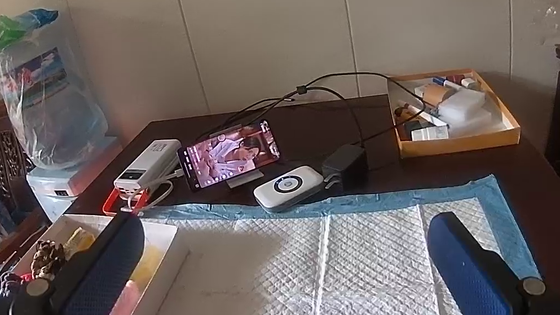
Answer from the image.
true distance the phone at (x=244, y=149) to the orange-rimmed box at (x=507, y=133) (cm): 43
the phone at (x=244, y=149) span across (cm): 7
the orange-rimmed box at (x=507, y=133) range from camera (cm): 45
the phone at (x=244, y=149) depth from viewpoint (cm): 55
